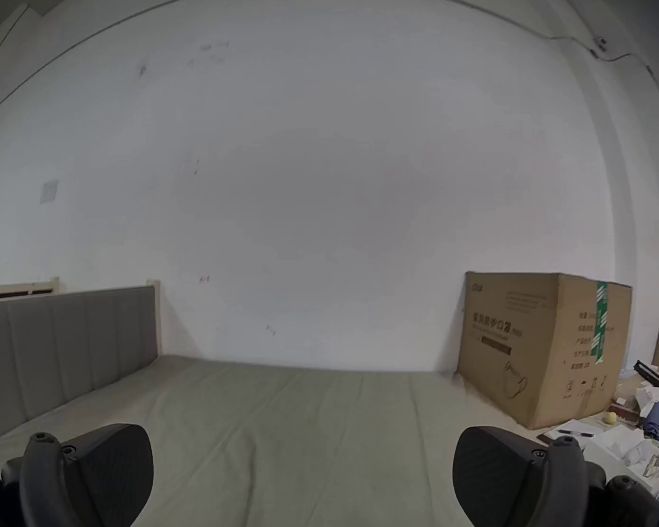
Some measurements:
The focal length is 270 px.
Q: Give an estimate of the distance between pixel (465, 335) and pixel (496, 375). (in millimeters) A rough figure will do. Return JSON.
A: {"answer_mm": 331}
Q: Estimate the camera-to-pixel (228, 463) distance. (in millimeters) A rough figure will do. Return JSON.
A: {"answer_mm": 451}
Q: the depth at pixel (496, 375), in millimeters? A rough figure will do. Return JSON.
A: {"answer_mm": 863}
